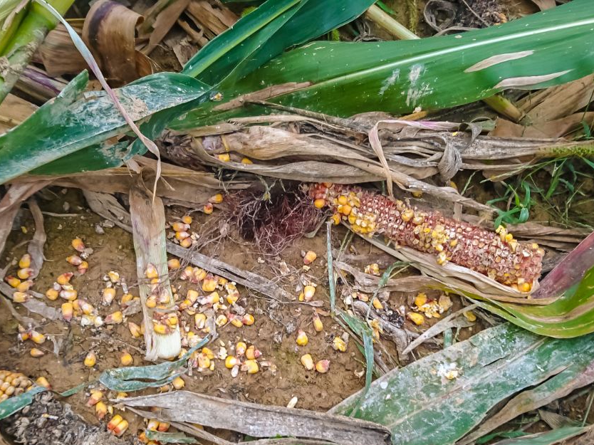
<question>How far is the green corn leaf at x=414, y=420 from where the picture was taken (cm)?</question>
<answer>38.7 centimetres from the camera.</answer>
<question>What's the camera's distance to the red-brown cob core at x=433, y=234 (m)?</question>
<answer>I'd estimate 0.394 metres.</answer>
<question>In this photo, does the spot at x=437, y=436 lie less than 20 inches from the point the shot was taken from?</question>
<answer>yes</answer>
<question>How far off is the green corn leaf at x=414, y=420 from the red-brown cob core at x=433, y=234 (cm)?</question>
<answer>approx 12.5 centimetres</answer>
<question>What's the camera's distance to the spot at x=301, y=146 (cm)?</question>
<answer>Its depth is about 38.6 centimetres.</answer>
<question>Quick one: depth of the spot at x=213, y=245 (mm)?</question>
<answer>The depth is 409 millimetres.</answer>
